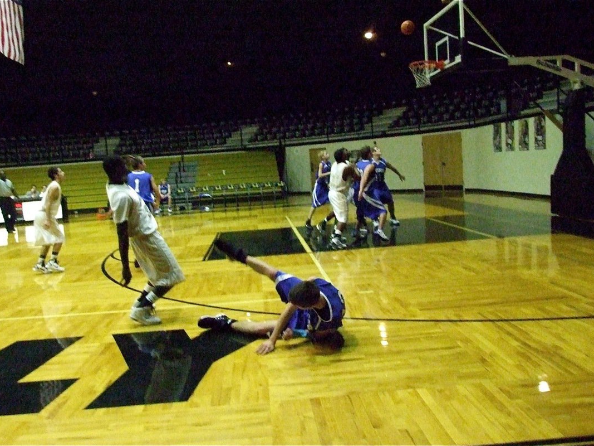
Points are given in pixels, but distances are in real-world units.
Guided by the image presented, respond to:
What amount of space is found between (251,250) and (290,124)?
1555 cm

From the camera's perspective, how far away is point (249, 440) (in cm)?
249

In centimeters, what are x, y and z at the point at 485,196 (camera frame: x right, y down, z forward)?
(560, -79, 1622)

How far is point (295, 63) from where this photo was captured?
66.8 ft

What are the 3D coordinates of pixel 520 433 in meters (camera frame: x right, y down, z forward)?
(1.00, 0.93, 2.44)

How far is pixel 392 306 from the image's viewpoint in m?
4.65

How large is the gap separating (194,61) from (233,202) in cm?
530

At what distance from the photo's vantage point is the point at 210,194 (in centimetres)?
1809

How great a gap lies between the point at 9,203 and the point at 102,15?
5466mm

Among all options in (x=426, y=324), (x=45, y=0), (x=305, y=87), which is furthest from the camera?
(x=305, y=87)

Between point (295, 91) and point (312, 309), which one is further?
point (295, 91)

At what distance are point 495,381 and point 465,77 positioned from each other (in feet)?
56.2

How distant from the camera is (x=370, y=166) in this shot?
26.4 feet

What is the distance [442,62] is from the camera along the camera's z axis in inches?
384

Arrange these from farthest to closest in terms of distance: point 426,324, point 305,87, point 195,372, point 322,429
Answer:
point 305,87
point 426,324
point 195,372
point 322,429

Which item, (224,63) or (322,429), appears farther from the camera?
(224,63)

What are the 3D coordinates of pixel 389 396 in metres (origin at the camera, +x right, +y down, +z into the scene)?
(0.49, 0.92, 2.87)

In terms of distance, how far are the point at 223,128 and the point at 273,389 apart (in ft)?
70.2

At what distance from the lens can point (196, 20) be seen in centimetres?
1491

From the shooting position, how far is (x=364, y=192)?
855 centimetres

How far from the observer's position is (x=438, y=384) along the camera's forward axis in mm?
3000

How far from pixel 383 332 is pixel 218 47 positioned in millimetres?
15812

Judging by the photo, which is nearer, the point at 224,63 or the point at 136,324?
the point at 136,324
